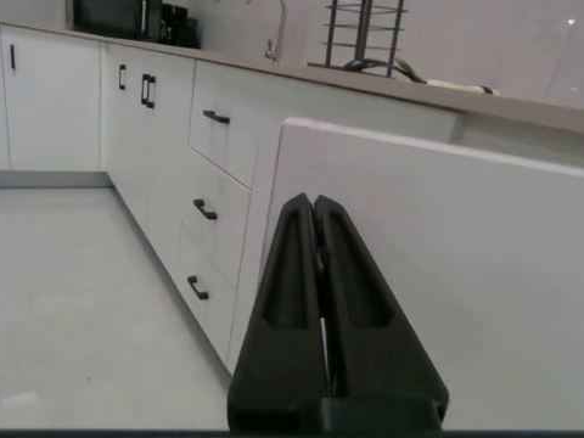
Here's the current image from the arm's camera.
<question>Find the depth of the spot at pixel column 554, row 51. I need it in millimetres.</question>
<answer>Approximately 853 mm.</answer>
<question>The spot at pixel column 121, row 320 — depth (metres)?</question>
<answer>Approximately 1.147 m.</answer>
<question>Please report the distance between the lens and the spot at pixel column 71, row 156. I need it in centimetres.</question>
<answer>Approximately 189.4 cm.</answer>
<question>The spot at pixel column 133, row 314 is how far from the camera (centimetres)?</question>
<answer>Approximately 117.7 cm.</answer>
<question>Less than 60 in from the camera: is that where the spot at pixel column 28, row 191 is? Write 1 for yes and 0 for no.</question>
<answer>0</answer>
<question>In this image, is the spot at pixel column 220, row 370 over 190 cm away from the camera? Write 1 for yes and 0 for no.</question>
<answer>0</answer>
